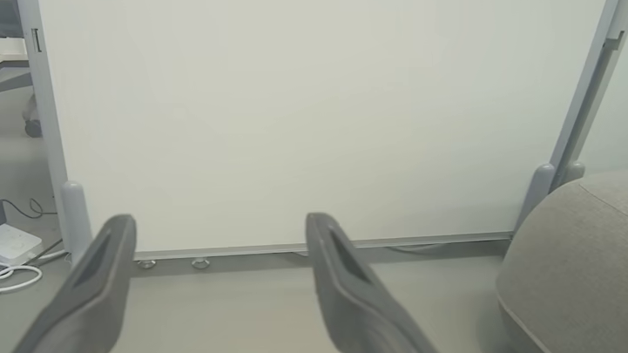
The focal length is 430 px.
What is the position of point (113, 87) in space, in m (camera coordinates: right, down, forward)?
(-0.325, -0.148, 0.657)

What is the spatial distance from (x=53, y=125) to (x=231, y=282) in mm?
470

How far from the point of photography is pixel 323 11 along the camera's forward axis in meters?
0.708

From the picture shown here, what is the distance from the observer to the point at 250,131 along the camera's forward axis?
76.2cm

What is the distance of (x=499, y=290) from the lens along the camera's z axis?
768 millimetres

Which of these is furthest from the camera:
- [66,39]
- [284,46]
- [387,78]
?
[387,78]

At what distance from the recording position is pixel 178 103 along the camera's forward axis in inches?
27.62

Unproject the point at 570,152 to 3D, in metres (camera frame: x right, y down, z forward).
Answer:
(0.527, -0.049, 0.992)

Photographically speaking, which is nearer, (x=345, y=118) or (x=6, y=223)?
(x=345, y=118)

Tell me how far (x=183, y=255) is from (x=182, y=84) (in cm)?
35.4

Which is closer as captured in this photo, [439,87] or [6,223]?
[439,87]

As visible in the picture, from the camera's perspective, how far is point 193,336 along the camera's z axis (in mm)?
736

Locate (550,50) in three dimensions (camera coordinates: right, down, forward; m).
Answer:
(0.424, -0.229, 0.864)

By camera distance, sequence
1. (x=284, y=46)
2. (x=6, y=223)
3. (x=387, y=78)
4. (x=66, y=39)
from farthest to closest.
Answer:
(x=6, y=223)
(x=387, y=78)
(x=284, y=46)
(x=66, y=39)

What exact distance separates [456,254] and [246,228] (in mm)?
537

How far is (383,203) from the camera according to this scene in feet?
3.012

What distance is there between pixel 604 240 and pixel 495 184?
390 mm

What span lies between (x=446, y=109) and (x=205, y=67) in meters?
0.456

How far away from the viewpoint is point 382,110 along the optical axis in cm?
82.0

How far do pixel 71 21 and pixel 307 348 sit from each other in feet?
2.185

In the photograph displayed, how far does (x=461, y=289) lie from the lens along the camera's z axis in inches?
38.07

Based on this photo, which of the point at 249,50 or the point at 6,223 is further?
the point at 6,223

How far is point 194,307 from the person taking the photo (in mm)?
803
